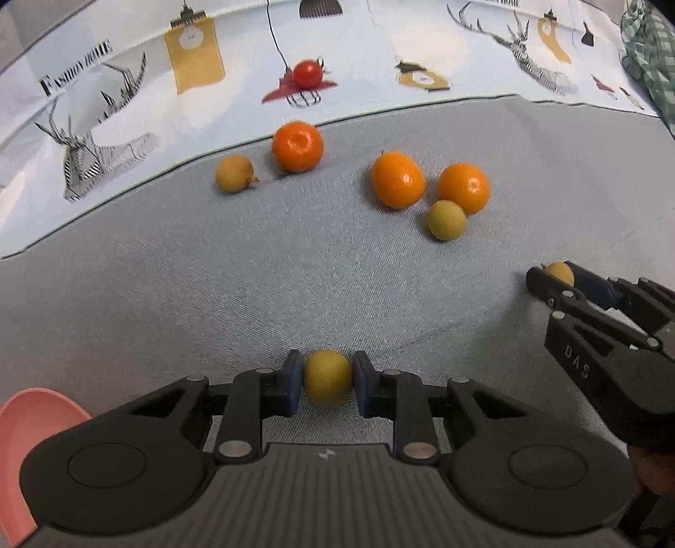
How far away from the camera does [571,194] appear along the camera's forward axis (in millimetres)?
225

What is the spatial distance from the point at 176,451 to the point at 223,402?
0.037 meters

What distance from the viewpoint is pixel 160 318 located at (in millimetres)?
186

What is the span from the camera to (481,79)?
297 millimetres

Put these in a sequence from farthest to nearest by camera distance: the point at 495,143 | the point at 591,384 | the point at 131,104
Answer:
the point at 131,104 > the point at 495,143 > the point at 591,384

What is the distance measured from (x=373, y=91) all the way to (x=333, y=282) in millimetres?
220

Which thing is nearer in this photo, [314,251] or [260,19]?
[314,251]

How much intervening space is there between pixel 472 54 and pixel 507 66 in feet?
0.190

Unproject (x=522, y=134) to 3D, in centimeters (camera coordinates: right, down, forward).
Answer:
(20.1, -15.4, 25.6)

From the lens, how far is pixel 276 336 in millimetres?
180

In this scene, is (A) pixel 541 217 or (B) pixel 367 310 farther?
(A) pixel 541 217

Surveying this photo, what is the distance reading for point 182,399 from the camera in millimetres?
79

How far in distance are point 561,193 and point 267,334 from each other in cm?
28.0

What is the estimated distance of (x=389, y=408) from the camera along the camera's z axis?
0.097 metres

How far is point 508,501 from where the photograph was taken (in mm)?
40

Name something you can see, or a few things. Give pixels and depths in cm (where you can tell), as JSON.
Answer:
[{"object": "pink bowl", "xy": [25, 426]}, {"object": "red cherry tomato", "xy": [308, 74], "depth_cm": 26.9}, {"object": "small yellow fruit", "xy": [327, 378], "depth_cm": 13.0}]

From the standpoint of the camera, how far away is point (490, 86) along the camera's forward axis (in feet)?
0.957

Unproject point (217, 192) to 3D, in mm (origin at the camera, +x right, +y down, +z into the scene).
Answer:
(-88, -70, 227)
